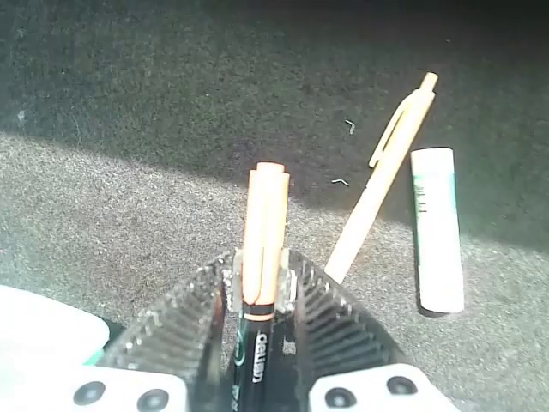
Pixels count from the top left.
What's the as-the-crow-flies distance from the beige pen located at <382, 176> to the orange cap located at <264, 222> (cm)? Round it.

10 centimeters

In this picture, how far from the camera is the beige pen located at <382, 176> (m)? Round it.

0.22 meters

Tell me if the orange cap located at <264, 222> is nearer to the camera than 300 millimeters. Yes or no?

yes

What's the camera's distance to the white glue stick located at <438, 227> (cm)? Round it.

21 centimeters

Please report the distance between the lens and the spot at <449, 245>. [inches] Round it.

8 inches

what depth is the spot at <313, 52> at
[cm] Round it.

23 centimeters

